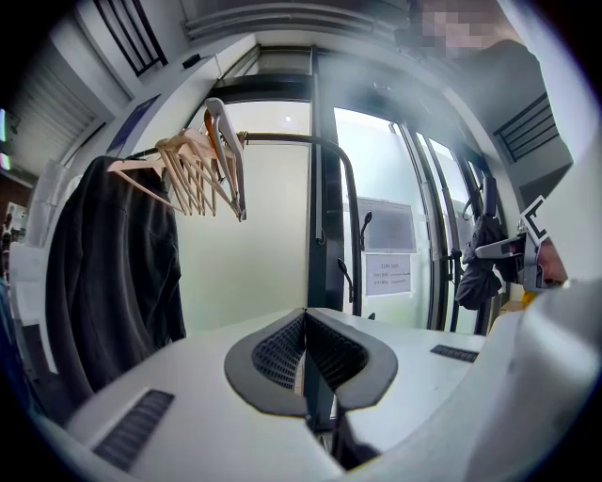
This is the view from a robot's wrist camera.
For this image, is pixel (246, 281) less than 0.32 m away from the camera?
nope
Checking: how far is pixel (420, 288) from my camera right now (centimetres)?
66.5 cm
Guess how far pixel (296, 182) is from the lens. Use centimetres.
73.3 cm
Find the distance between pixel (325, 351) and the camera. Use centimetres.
7.9 cm
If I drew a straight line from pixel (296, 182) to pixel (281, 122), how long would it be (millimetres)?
543 mm
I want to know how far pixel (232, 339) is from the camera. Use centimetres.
6.4 cm
